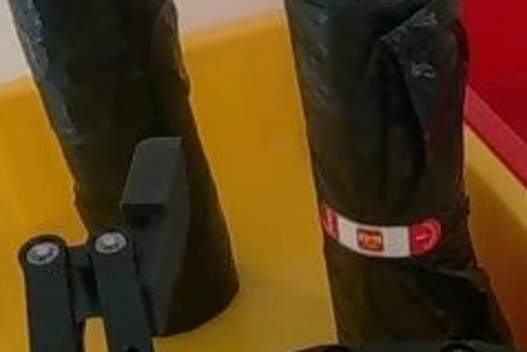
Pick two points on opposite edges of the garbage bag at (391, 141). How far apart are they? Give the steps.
Physical size ~ 4.0 cm
Edges: (312, 154), (463, 130)
Apparent size = sqrt((463 - 312)**2 + (154 - 130)**2) = 153 px
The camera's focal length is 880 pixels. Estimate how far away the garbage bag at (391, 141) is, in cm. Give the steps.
Distance from the camera = focal length * physical size / apparent size = 880 * 4.0 / 153 = 23.0 cm
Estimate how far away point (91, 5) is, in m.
0.255
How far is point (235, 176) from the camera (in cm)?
41.1
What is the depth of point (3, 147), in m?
0.370
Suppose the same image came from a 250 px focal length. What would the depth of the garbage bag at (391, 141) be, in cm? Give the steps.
Distance from the camera = focal length * physical size / apparent size = 250 * 4.0 / 153 = 6.5 cm
